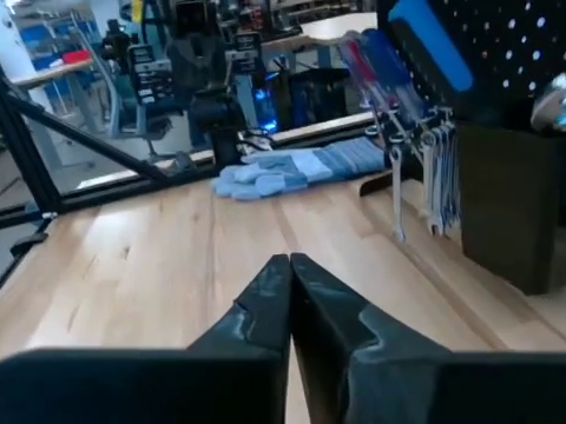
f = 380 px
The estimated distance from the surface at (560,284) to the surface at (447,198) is 12.9 cm.
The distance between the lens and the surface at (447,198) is 42.9 cm.
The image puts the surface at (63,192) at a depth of 72.7 cm.
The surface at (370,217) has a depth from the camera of 49.8 cm.
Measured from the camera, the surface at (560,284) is 33.7 cm away.
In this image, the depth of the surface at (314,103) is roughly 260.2 cm.
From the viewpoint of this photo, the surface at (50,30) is 301.8 cm away.
